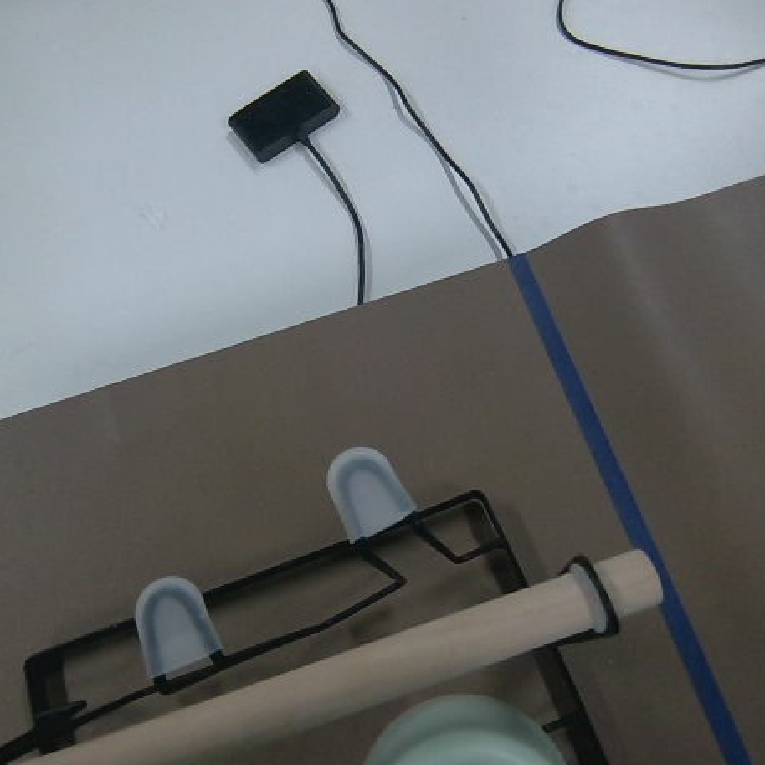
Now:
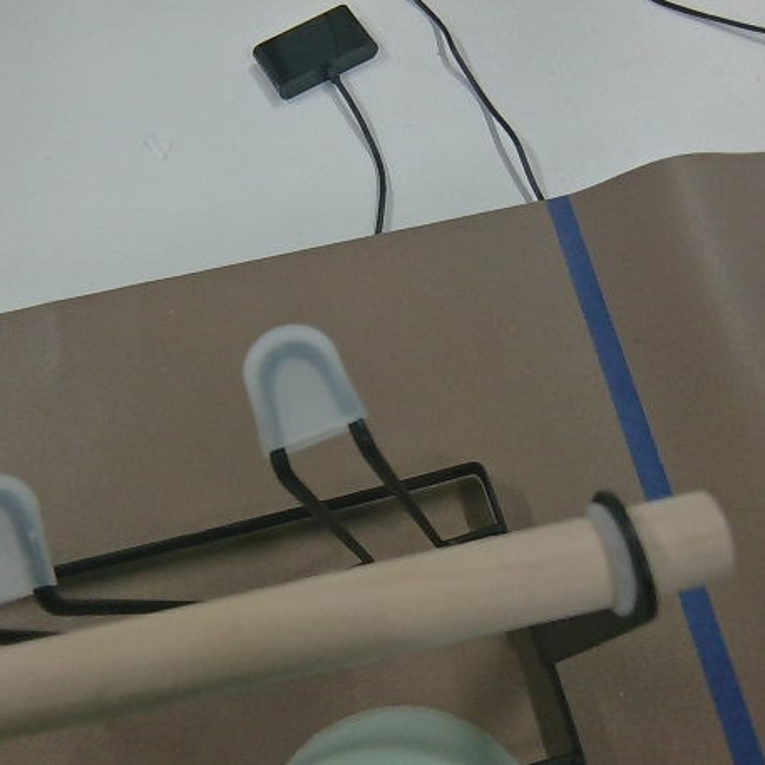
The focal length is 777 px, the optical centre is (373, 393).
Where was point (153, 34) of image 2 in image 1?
[134, 112]
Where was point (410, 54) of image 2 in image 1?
[369, 110]
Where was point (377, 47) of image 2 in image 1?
[339, 108]
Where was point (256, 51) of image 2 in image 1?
[231, 120]
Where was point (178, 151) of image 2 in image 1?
[173, 222]
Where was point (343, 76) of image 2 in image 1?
[312, 136]
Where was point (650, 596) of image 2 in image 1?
[615, 622]
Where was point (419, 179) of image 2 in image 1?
[391, 228]
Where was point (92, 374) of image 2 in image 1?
[148, 446]
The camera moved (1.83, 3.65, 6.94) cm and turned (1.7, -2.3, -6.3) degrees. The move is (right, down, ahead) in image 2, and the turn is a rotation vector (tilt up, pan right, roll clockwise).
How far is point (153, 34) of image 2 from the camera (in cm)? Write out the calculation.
Match in image 1: (134, 112)
Lens distortion: small
Without the rotation = (134, 112) rotated by (-1.7, 2.3, 6.3) degrees = (200, 118)
Shift in y = 118 − 34 = 84 px
Pixels from centre = 118 − 393 = -275 px
Depth = (focal length × move down − pixels from centre × move ahead) / shift = (777 × 3.65 − (-275) × 6.94) / 84 = (2836.05 − (-1908.5)) / 84 = 4744.55 / 84 = 56.5 cm
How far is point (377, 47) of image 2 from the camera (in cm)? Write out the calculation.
Match in image 1: (339, 108)
Lens distortion: small
Without the rotation = (339, 108) rotated by (-1.7, 2.3, 6.3) degrees = (400, 134)
Shift in y = 134 − 47 = 87 px
Pixels from centre = 134 − 393 = -259 px
Depth = (focal length × move down − pixels from centre × move ahead) / shift = (777 × 3.65 − (-259) × 6.94) / 87 = (2836.05 − (-1797.46)) / 87 = 4633.51 / 87 = 53.3 cm
